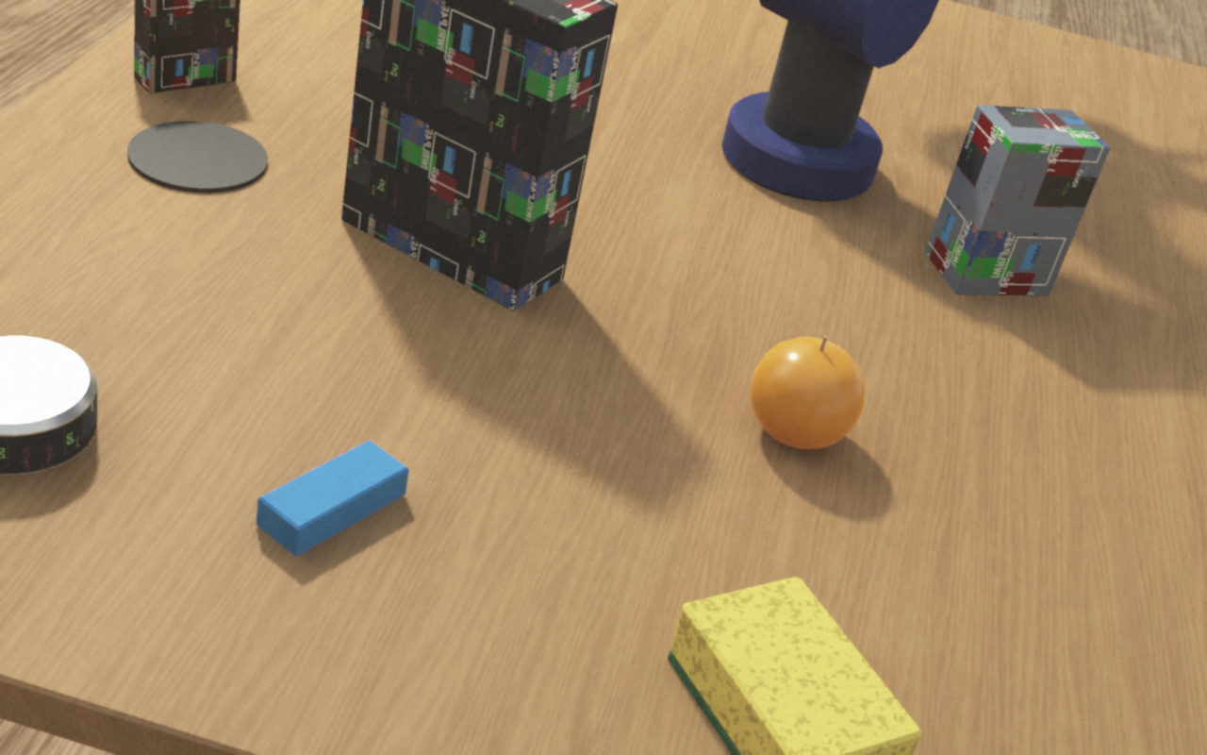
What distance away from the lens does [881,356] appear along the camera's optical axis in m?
1.070

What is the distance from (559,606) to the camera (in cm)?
81.6

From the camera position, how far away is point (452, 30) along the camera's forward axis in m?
0.961

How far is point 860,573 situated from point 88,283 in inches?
19.77

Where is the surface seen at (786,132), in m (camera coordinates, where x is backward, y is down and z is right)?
(-1.234, -0.193, 0.145)

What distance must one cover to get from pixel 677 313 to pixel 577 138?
14.7cm

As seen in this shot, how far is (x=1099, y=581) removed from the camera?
915 mm

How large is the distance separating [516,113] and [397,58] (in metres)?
0.094

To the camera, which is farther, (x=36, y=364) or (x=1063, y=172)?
(x=1063, y=172)

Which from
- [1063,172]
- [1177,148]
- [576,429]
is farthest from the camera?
[1177,148]

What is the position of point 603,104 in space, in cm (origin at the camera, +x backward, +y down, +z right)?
(-130.7, -22.8, 0.0)

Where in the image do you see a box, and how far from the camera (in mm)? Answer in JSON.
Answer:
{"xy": [1015, 200], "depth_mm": 1115}

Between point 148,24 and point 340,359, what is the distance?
0.359 metres

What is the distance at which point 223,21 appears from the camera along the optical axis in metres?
1.181

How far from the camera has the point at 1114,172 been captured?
138.6 centimetres

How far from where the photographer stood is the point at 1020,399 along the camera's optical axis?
105.8 cm

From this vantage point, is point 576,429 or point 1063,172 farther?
point 1063,172

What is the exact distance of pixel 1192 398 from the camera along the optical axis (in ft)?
3.608
